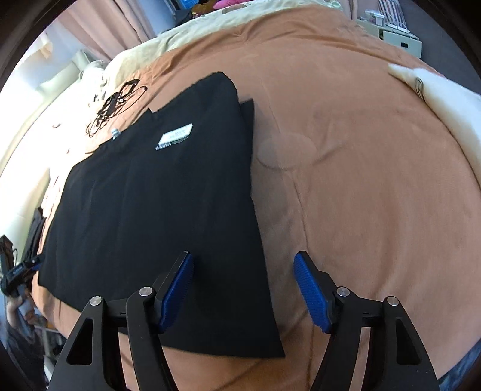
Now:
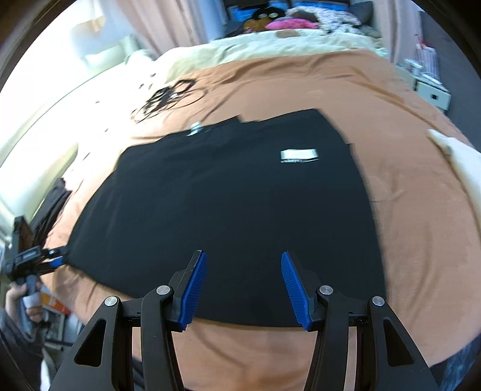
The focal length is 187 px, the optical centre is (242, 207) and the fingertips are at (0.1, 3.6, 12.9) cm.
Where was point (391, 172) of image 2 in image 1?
[324, 122]
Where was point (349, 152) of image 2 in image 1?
[250, 111]
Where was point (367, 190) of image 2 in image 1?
[261, 154]
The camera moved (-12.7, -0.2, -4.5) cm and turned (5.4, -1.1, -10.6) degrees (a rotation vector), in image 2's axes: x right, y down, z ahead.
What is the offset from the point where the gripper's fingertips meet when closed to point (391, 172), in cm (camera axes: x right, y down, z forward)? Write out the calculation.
Match in image 1: (324, 122)
Lens distortion: too large to triangulate
Estimated depth: about 21.4 cm
Right of the camera: about 22.7 cm
Down from the camera: about -5.3 cm
Offset = (right, down, depth) - fingertips = (22.7, -5.3, 21.4) - (0.1, 3.6, 12.9) = (22.6, -8.9, 8.5) cm
If I closed now, would that point be between the fingertips? no
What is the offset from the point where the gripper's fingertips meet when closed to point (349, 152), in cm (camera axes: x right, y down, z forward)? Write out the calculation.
Match in image 1: (250, 111)
Lens distortion: too large to triangulate
Estimated depth: about 24.0 cm
Right of the camera: about 16.2 cm
Down from the camera: about -8.3 cm
Offset = (right, down, depth) - fingertips = (16.2, -8.3, 24.0) - (0.1, 3.6, 12.9) = (16.1, -11.9, 11.1) cm
If I closed now, would that point be between the fingertips? no
